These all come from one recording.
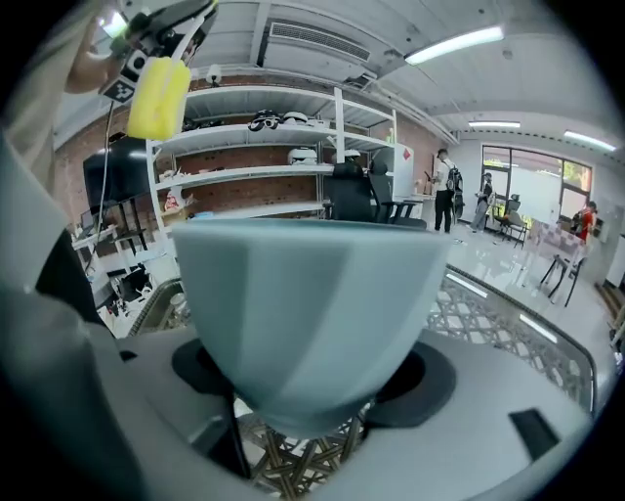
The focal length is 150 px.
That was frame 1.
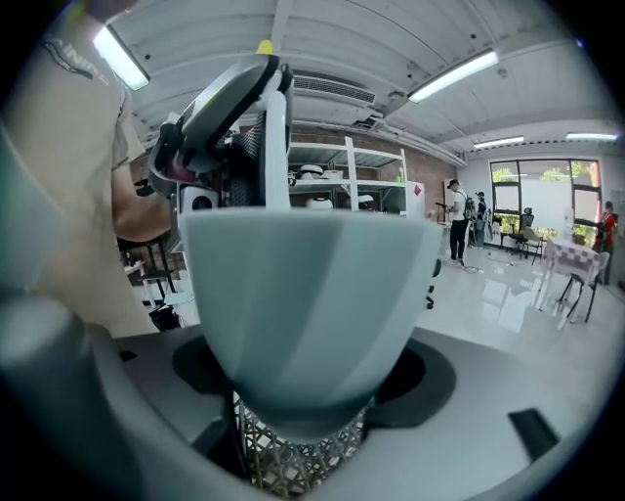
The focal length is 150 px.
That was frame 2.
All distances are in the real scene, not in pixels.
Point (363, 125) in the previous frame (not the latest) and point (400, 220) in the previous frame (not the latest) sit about 6.1ft from each other.
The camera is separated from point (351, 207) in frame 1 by 5.0ft.
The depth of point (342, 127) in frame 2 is 6.7ft.
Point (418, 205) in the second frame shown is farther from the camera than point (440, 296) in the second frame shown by 2.2ft.
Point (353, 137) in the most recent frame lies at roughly 7.3ft from the camera.
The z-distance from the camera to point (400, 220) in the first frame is 4.6ft.
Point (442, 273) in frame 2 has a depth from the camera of 6.6ft.
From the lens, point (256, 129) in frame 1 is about 3.5ft away.
